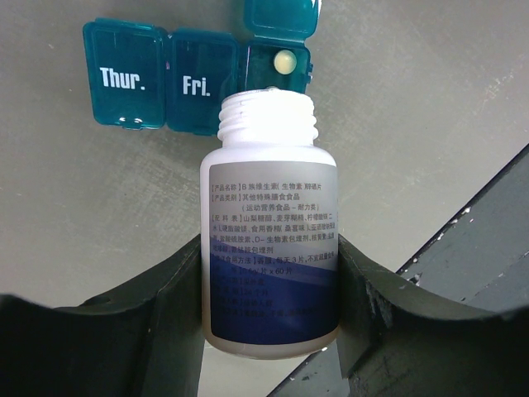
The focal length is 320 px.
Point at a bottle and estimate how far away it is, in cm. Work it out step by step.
Location: (269, 185)
Opposite edges: (267, 89), (271, 358)
Span in pixels = sqrt((271 - 267)^2 + (358 - 89)^2) = 269 px
Actual span: about 8.4 cm
Distance from the camera = focal length * actual span / span in pixels = 320 * 8.4 / 269 = 10.0 cm
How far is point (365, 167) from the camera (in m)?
0.183
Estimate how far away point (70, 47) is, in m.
0.138
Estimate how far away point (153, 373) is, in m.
0.071
